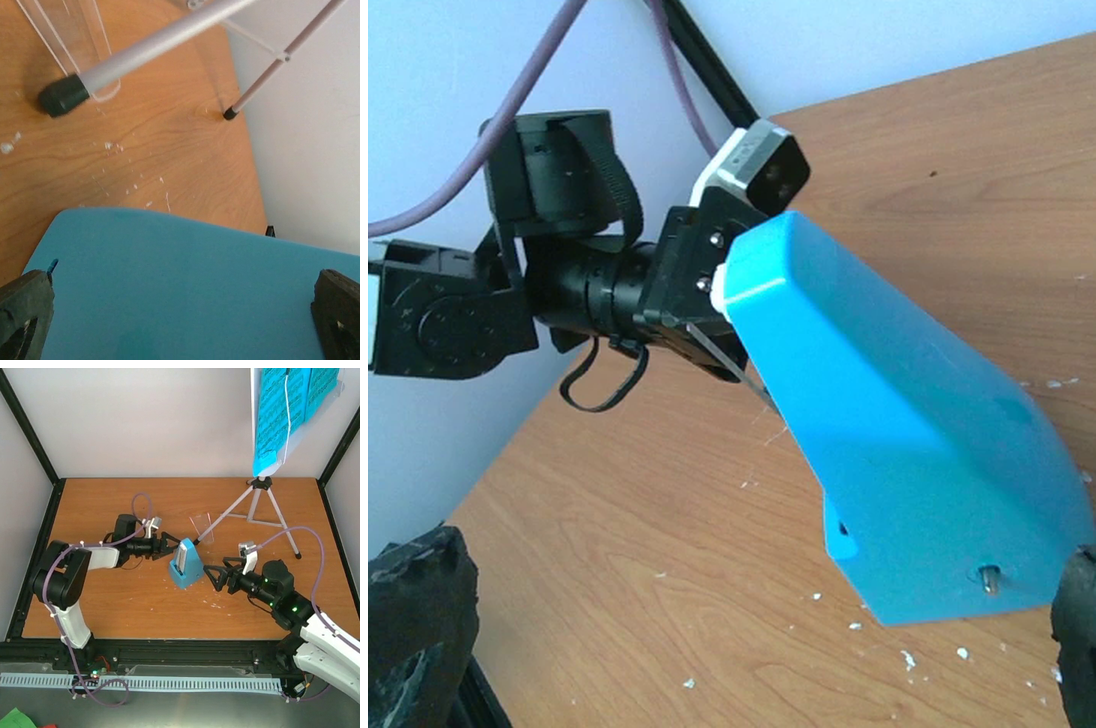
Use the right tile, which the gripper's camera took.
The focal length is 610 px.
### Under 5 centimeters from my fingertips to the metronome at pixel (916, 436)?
No.

